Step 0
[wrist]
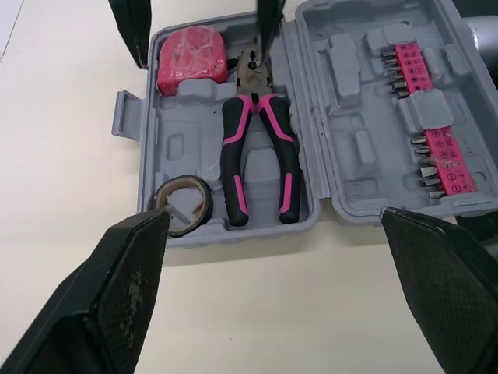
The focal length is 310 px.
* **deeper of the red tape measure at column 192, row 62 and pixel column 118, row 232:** The red tape measure at column 192, row 62
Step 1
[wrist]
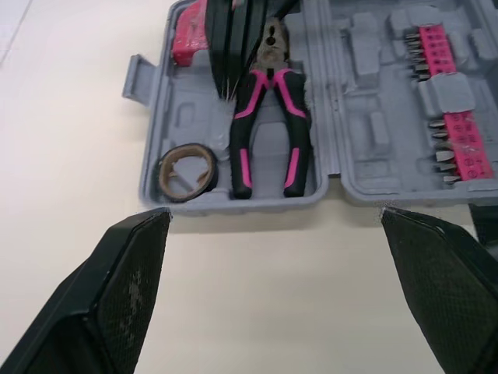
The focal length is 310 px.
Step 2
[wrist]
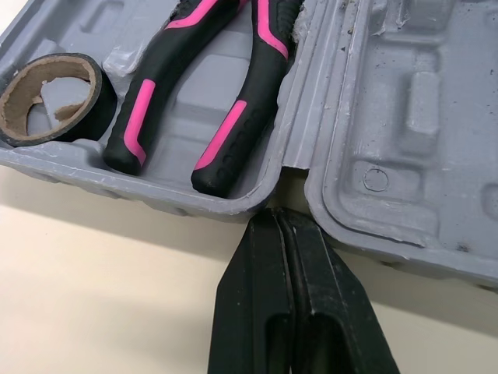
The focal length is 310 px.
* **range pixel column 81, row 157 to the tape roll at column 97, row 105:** 2.3 centimeters
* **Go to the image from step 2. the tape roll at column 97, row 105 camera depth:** 10.7 centimeters
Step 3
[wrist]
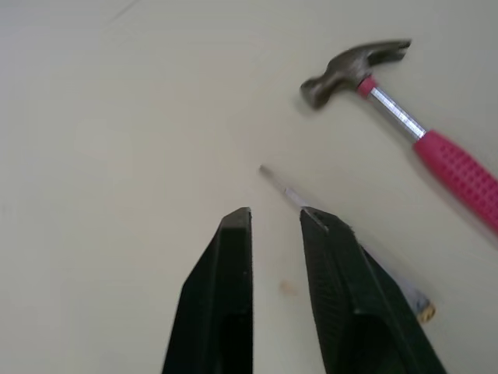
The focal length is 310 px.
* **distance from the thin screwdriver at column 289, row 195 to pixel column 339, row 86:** 8.3 centimeters
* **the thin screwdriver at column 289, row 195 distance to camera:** 20.4 centimeters
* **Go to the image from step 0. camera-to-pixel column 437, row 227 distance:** 7.4 centimeters
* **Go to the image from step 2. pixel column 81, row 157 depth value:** 9.4 centimeters
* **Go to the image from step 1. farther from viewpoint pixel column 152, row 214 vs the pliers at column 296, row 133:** The pliers at column 296, row 133
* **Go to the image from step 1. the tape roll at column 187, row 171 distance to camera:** 21.2 centimeters
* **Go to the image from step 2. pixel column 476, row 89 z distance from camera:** 10.2 centimeters
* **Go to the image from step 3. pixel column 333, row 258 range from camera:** 6.8 centimeters
